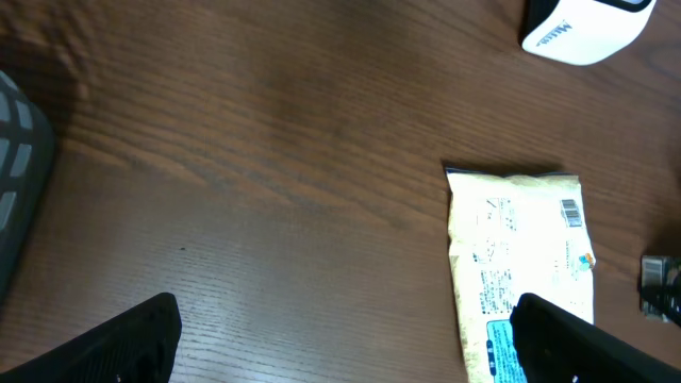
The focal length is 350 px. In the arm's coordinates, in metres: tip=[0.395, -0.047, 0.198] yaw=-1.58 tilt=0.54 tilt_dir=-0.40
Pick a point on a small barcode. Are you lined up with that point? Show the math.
Small barcode: pixel (570, 209)
Going straight down, the gripper lands at: (288, 240)
Offset right in the image ≈ 0.238 m
Offset up in the image ≈ 0.029 m
Image right, in the arm's axes = (cos(yaw), sin(yaw)) = (cos(-1.58), sin(-1.58)) = (-0.009, -1.000)
Image up, in the arm's axes = (-sin(yaw), cos(yaw)) = (1.000, -0.009)
Move = offset right * image right + offset up * image up = 0.238 * (-0.009, -1.000) + 0.029 * (1.000, -0.009) = (0.027, -0.238) m
Target = tip + move = (0.395, -0.047) + (0.027, -0.238) = (0.422, -0.285) m
Distance to move = sqrt(0.027^2 + (-0.238)^2) = 0.240 m
Lined up (within 0.02 m)? 0.240 >= 0.02, so no
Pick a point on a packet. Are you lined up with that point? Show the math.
Packet: pixel (521, 251)
Going straight down, the gripper lands at: (288, 240)
Offset right in the image ≈ 0.198 m
Offset up in the image ≈ -0.008 m
Image right, in the arm's axes = (cos(yaw), sin(yaw)) = (cos(-1.58), sin(-1.58)) = (-0.009, -1.000)
Image up, in the arm's axes = (-sin(yaw), cos(yaw)) = (1.000, -0.009)
Move = offset right * image right + offset up * image up = 0.198 * (-0.009, -1.000) + (-0.008) * (1.000, -0.009) = (-0.010, -0.198) m
Target = tip + move = (0.395, -0.047) + (-0.010, -0.198) = (0.385, -0.245) m
Distance to move = sqrt((-0.010)^2 + (-0.198)^2) = 0.198 m
Lined up (within 0.02 m)? 0.198 >= 0.02, so no
